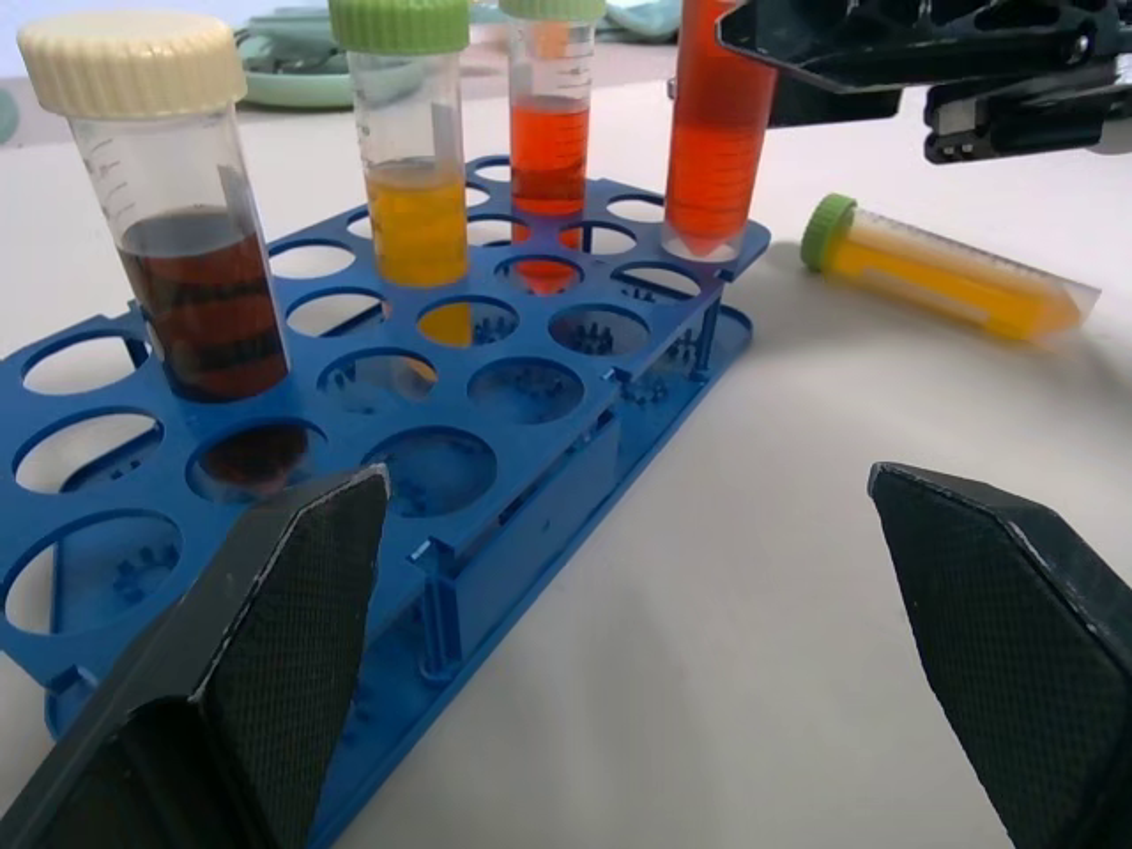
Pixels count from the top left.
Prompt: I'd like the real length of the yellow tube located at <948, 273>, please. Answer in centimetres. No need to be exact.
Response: 11 cm

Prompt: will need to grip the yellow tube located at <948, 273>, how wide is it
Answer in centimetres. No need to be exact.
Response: 3 cm

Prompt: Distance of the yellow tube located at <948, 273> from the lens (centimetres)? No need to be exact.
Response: 29 cm

